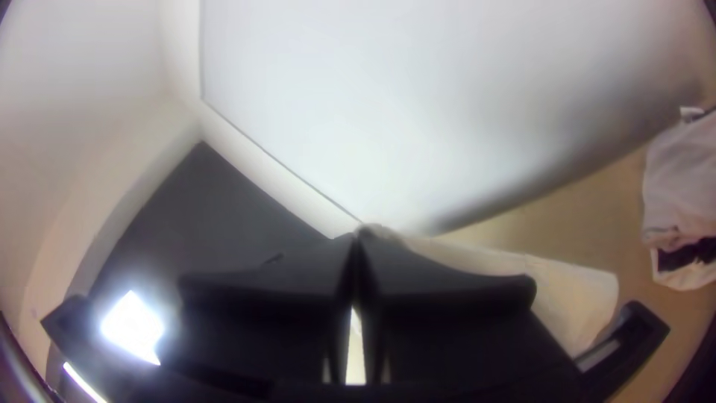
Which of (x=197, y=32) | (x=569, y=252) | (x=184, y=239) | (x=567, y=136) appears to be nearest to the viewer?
(x=569, y=252)

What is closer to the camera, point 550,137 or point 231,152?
point 550,137

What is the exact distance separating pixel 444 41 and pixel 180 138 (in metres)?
1.566

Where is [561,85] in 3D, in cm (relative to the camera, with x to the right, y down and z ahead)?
(46.7, -19.8, 42.8)

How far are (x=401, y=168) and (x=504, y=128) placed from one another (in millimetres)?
406

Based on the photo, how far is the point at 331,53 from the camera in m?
0.671

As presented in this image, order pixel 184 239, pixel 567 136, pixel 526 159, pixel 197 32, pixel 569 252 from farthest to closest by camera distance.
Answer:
pixel 184 239, pixel 197 32, pixel 526 159, pixel 567 136, pixel 569 252

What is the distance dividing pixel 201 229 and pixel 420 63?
163.5 cm

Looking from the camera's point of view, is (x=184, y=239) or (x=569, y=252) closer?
(x=569, y=252)

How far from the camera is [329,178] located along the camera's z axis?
47.23 inches

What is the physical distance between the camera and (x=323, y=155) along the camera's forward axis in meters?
1.076

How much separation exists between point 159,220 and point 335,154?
52.81 inches

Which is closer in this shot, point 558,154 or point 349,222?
point 558,154

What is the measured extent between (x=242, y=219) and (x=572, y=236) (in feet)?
5.845

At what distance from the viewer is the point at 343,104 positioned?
31.73 inches

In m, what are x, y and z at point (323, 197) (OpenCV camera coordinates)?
(-0.193, 0.142, 1.387)

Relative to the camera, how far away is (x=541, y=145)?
0.568 meters

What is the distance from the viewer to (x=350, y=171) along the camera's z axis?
107.0cm

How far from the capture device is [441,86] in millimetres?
600

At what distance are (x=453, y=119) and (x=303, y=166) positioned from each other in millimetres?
782

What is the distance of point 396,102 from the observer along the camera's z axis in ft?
2.326

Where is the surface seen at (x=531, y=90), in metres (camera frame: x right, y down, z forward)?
(0.407, -0.190, 0.483)

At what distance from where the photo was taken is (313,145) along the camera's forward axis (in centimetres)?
105.5
